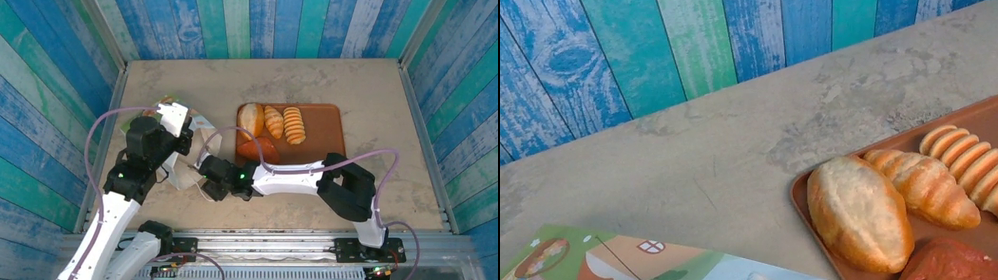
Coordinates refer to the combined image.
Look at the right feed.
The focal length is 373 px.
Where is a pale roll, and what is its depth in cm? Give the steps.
Location: (858, 213)
Opposite edges: (810, 174), (909, 256)
Apparent size = sqrt((909 - 810)^2 + (256 - 174)^2) = 129 px
True size ≈ 13.2 cm
Depth = focal length * true size / apparent size = 373 * 13.2 / 129 = 38.2 cm
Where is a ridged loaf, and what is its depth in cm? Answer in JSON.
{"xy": [987, 175], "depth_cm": 39.2}
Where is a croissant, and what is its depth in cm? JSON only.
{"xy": [927, 188], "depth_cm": 38.9}
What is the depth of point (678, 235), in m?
0.433
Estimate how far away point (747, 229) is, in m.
0.429
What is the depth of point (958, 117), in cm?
50.8
